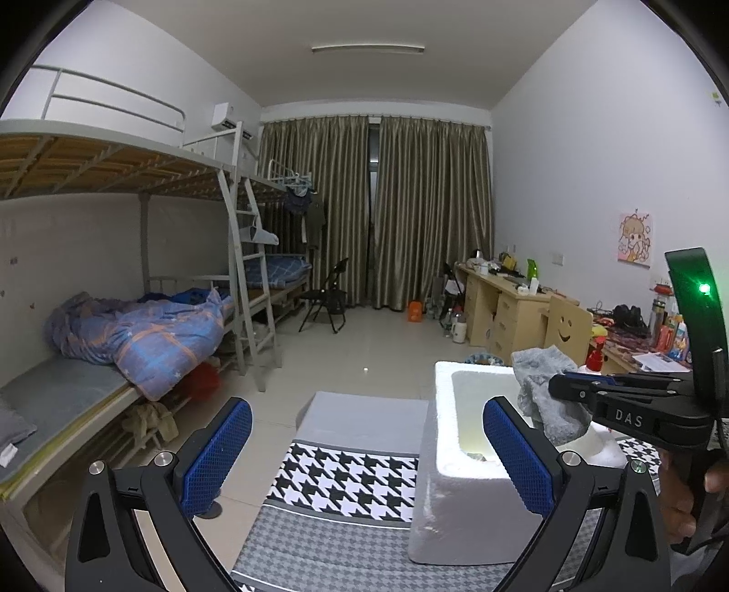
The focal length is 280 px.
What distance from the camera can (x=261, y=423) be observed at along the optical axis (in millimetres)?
1477

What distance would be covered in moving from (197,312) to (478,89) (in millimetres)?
3944

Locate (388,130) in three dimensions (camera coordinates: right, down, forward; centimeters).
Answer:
(30.1, -255.3, 322.3)

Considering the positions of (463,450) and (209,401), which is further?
(209,401)

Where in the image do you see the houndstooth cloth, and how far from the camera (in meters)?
(346, 478), 0.330 meters

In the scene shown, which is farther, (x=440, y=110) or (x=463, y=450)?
(x=440, y=110)

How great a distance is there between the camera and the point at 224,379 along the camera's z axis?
188.2 cm

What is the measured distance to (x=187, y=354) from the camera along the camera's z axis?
1043 millimetres

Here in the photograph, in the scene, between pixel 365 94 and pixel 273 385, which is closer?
pixel 273 385

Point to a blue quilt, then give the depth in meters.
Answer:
(141, 337), 0.901 meters

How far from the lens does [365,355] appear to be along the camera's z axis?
8.079 feet

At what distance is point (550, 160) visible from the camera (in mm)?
1871

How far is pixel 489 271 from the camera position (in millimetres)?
2730

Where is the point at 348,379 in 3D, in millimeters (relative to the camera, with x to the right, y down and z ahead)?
(-139, 464, 2064)

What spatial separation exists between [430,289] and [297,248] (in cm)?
189.9

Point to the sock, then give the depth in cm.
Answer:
(542,387), 18.6 cm

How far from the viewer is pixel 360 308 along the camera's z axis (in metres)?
3.919

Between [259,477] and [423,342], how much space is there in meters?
2.084

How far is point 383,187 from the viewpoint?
345.9cm

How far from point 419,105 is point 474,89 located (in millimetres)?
865
